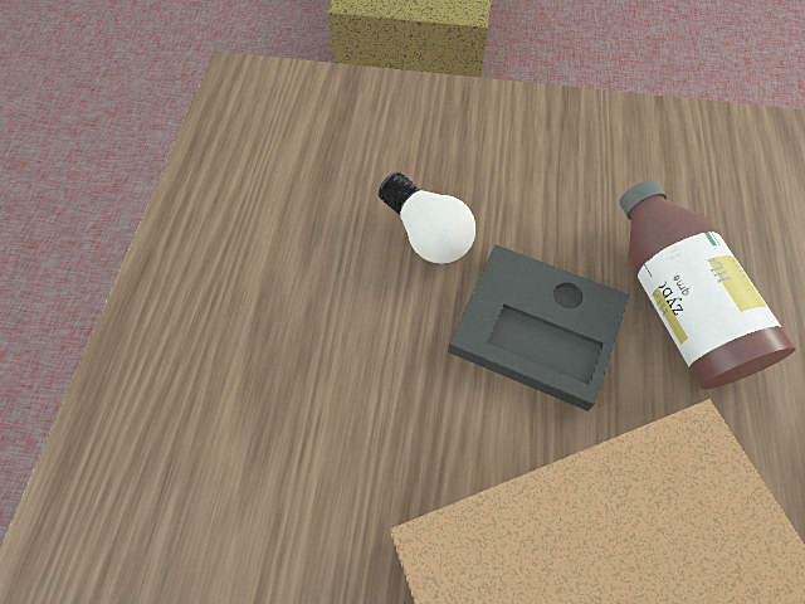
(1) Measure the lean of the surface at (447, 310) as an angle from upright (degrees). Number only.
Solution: 90
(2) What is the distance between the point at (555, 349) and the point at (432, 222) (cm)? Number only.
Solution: 12.2
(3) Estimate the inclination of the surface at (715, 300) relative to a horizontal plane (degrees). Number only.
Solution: 25
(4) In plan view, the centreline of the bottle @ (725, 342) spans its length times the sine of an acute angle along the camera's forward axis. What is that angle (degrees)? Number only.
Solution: 73
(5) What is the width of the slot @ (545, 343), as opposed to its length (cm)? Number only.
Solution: 3.3
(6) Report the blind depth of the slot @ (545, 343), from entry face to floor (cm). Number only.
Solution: 0.6
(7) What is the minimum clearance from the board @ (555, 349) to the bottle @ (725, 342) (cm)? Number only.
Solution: 1.1
